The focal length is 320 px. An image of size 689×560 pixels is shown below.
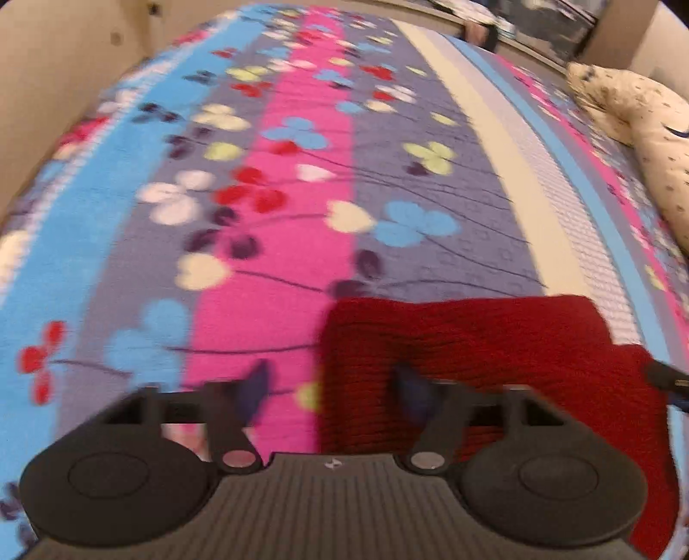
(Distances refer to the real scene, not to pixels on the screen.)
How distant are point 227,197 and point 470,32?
5.901ft

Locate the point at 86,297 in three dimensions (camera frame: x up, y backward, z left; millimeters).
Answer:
(-7, -200, 198)

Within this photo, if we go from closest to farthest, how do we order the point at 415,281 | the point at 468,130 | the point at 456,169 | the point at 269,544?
the point at 269,544
the point at 415,281
the point at 456,169
the point at 468,130

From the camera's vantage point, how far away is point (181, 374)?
0.191m

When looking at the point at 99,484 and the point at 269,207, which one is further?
the point at 269,207

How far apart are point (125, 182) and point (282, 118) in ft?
0.685

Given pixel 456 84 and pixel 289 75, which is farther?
pixel 456 84

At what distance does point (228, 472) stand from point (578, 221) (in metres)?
0.539

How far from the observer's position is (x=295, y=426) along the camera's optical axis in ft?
0.616

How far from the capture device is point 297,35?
0.584 meters

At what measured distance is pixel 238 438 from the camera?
2.66 inches

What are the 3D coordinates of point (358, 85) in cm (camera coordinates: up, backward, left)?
(33.7, -45.6, -4.0)

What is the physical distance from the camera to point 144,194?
0.862ft

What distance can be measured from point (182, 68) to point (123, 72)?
4.625 ft

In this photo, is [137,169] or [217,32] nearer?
[137,169]

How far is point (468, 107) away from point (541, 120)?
0.298 metres

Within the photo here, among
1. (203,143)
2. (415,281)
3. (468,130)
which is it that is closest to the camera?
(415,281)

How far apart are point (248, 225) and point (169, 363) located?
13.4 centimetres

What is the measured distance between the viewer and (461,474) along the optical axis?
0.054 m

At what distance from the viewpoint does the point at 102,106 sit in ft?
1.109

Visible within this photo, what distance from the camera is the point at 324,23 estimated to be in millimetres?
693

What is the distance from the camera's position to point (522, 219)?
0.346 m

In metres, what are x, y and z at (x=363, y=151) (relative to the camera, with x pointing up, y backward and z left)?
(0.160, -0.351, -0.033)
